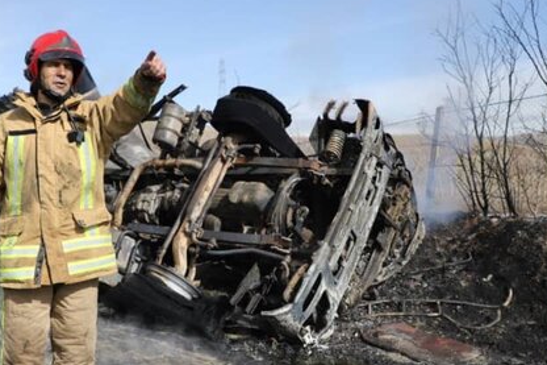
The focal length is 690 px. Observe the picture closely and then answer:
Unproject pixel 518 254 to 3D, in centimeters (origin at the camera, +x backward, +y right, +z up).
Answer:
(-663, 227, -67)

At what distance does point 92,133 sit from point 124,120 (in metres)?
0.18

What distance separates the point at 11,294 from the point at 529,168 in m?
7.41

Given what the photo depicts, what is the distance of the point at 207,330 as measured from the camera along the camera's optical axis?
5.05 m

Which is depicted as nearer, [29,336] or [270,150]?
[29,336]

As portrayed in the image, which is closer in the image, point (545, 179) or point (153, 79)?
point (153, 79)

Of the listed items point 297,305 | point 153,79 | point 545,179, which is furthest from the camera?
point 545,179

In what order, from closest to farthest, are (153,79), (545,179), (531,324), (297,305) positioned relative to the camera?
(153,79) < (297,305) < (531,324) < (545,179)

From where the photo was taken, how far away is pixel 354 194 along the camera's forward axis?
5545 mm

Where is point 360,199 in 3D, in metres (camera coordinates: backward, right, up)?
(-5.60, 0.69, -0.14)

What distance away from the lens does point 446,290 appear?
6.49 m

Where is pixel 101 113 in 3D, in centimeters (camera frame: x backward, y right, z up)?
(-298, -76, 30)

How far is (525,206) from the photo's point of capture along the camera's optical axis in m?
9.00

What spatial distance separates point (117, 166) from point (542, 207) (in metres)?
5.44

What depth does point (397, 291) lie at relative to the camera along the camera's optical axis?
6602 millimetres

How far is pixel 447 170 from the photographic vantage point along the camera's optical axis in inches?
377

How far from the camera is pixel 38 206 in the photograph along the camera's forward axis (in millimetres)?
2860

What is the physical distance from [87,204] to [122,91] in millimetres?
527

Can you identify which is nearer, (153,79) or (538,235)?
(153,79)

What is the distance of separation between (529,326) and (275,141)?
2521mm

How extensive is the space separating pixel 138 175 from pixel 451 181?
4.94m

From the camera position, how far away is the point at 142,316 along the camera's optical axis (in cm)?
533

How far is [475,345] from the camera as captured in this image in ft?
17.9
